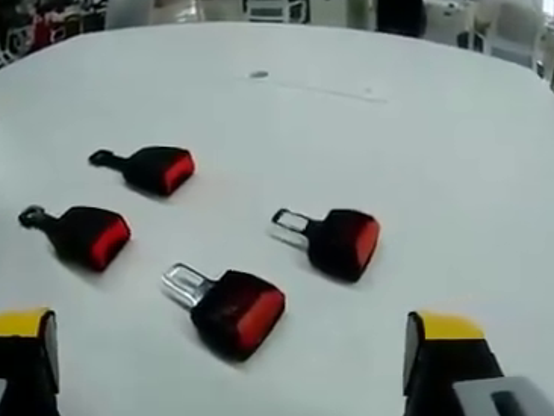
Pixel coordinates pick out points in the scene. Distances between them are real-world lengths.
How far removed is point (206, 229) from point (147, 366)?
0.141 metres

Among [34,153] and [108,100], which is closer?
[34,153]

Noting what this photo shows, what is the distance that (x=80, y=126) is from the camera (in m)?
0.476

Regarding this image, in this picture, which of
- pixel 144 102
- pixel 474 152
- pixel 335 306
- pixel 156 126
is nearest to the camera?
pixel 335 306

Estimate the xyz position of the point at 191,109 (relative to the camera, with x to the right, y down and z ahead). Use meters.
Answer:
(-0.142, -0.167, 0.511)

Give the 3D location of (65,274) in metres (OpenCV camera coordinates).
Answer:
(-0.186, 0.065, 0.238)

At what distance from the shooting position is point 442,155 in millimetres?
392

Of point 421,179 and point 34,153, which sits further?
point 34,153

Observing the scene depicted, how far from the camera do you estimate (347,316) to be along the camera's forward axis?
22.2cm

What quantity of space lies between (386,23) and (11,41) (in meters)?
4.809

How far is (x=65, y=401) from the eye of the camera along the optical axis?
6.03 inches

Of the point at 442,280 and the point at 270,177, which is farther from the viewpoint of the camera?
the point at 270,177

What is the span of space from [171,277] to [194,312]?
56 mm

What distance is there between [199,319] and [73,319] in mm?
109

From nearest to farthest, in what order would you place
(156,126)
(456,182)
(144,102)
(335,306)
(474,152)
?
(335,306)
(456,182)
(474,152)
(156,126)
(144,102)

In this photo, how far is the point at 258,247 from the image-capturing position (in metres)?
0.276

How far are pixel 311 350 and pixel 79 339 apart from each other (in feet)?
0.554

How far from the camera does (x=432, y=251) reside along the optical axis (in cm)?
26.7

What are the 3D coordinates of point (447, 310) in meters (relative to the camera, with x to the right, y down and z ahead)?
(0.138, 0.082, 0.220)

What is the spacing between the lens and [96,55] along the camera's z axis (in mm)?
915

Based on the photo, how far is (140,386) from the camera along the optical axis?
0.174 m

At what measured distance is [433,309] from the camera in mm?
222

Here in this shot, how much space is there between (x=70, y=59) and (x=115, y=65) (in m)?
0.373
